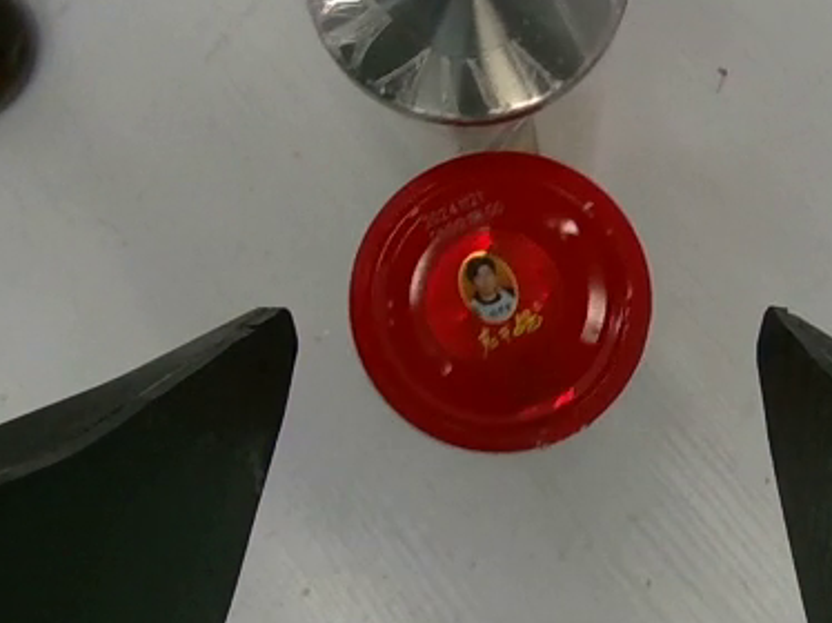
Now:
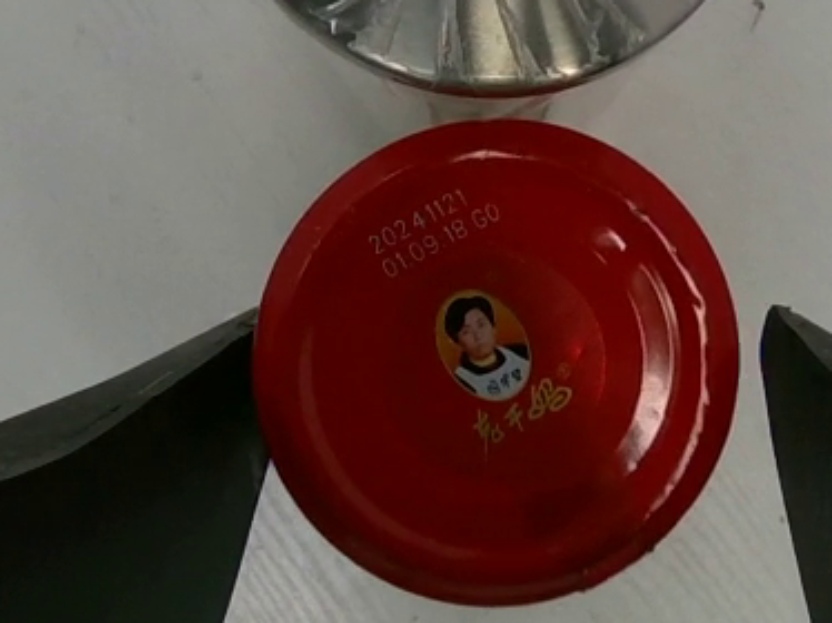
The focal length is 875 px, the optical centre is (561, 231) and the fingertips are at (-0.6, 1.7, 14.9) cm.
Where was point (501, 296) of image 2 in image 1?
[501, 256]
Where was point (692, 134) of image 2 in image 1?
[676, 173]
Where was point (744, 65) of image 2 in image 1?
[714, 118]
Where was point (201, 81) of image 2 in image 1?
[299, 157]
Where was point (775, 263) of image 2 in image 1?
[750, 270]
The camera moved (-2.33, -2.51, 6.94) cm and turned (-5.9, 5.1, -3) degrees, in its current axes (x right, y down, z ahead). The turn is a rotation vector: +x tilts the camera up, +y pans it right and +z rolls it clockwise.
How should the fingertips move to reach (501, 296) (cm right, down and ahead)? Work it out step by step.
Match in image 1: (501, 256)
Lens distortion: small
With the camera's turn undone = (501, 256) rotated by (5.9, -5.1, 3) degrees = (423, 160)
Disparity in y = 160 - 296 = -136 px
Pixels from centre = 160 - 231 = -71 px
Depth = (focal length * move down - pixels from centre * move ahead) / disparity = (875 * (-2.51) - (-71) * 6.94) / (-136) = (-2196.25 - (-492.74)) / (-136) = -1703.51 / (-136) = 12.5 cm
Right of the camera = (x - centre x) * depth / focal length = (501 - 561) * 12.5 / 875 = -0.9 cm
Down from the camera = (y - centre y) * depth / focal length = (296 - 231) * 12.5 / 875 = 0.9 cm
From the fingertips = (right, down, depth) - fingertips = (-0.9, 0.9, 12.5) - (-0.6, 1.7, 14.9) = (-0.3, -0.8, -2.4) cm
Would the fingertips close on that exact spot? no
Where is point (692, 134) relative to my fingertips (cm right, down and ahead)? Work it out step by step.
Match in image 1: (676, 173)
Lens distortion: small
With the camera's turn undone = (676, 173) rotated by (5.9, -5.1, 3) degrees = (604, 86)
Disparity in x = 604 - 692 = -88 px
Pixels from centre = 604 - 561 = 43 px
Depth = (focal length * move right - pixels from centre * move ahead) / disparity = (875 * (-2.33) - 43 * 6.94) / (-88) = (-2038.75 - 298.42) / (-88) = -2337.17 / (-88) = 26.6 cm
Right of the camera = (x - centre x) * depth / focal length = (692 - 561) * 26.6 / 875 = 4.0 cm
Down from the camera = (y - centre y) * depth / focal length = (134 - 231) * 26.6 / 875 = -2.9 cm
From the fingertips = (right, down, depth) - fingertips = (4.0, -2.9, 26.6) - (-0.6, 1.7, 14.9) = (4.6, -4.6, 11.7) cm
Would the fingertips close on that exact spot? no
